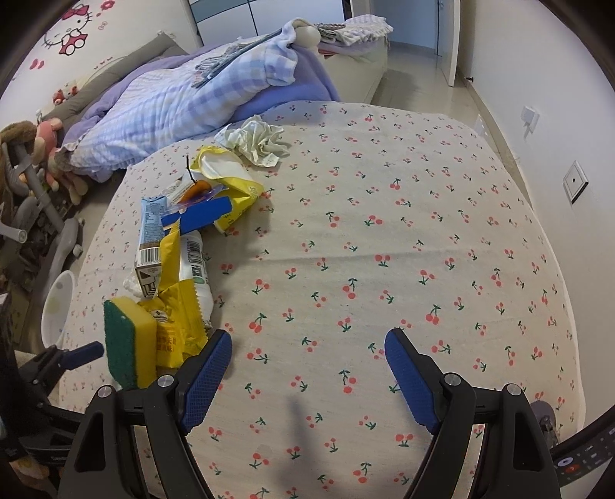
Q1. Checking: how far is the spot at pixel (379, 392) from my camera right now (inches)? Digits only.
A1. 6.2

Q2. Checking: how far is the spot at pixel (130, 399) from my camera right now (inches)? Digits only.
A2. 2.4

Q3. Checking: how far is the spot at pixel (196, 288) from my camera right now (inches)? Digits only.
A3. 7.3

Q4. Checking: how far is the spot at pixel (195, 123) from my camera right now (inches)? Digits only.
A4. 14.0

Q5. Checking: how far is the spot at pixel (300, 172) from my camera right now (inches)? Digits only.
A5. 11.1

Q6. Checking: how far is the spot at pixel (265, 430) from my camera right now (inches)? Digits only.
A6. 6.1

